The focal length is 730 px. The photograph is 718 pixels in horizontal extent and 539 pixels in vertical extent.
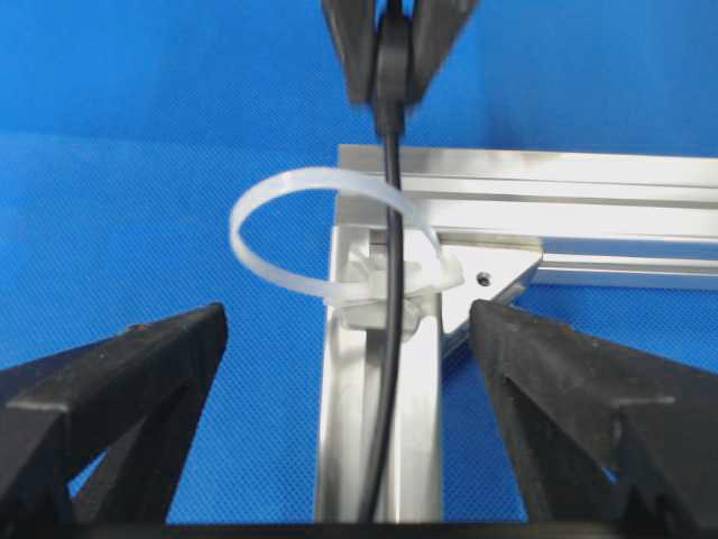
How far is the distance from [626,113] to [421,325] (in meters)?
0.13

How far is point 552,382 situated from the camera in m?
0.11

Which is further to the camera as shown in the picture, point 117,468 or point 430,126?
point 430,126

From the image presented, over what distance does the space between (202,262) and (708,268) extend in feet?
0.50

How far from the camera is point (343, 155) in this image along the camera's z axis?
0.21 meters

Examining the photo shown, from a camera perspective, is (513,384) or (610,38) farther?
(610,38)

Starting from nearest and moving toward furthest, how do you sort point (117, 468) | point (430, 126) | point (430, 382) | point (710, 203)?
point (117, 468), point (430, 382), point (710, 203), point (430, 126)

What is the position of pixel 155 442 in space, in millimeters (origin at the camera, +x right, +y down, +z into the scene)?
(-34, 28, 126)

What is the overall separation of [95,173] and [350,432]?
0.14 metres

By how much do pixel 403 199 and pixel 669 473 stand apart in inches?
3.48

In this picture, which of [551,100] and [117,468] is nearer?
[117,468]

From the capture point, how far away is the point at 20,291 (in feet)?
0.74

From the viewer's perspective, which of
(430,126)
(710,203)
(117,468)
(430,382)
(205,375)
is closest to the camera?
(117,468)

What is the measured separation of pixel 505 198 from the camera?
0.20 m

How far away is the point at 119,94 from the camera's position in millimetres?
266

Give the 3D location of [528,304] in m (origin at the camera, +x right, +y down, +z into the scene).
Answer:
(0.053, 0.008, 0.221)

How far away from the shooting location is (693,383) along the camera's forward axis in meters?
0.09

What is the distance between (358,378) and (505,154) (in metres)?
0.08

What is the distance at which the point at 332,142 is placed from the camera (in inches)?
10.00

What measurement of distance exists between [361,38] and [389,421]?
8.8 centimetres

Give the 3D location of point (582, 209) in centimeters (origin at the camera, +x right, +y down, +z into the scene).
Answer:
(6.3, -2.0, 20.2)

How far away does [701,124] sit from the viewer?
0.842ft

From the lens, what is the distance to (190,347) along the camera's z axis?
13.3cm
